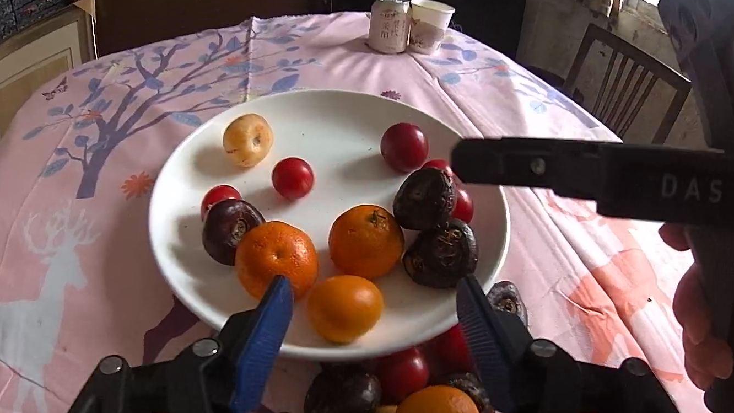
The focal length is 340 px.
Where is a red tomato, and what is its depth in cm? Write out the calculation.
Location: (291, 177)
Edges: (278, 162), (308, 192)
Span in pixels = √((308 − 278)² + (192 − 162)²) = 42 px
True span ≈ 3.1 cm
Depth = focal length × true span ÷ span in pixels = 340 × 3.1 ÷ 42 = 25.1 cm
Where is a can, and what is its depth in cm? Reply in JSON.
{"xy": [389, 15], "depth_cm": 47.4}
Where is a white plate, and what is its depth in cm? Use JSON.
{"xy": [337, 129], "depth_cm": 31.9}
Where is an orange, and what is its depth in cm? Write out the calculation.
Location: (365, 236)
Edges: (329, 232), (403, 248)
Span in pixels = √((403 − 329)² + (248 − 232)²) = 76 px
True span ≈ 4.5 cm
Depth = focal length × true span ÷ span in pixels = 340 × 4.5 ÷ 76 = 20.1 cm
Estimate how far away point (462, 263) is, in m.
0.195
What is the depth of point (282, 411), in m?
0.150
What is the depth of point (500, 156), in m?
0.120
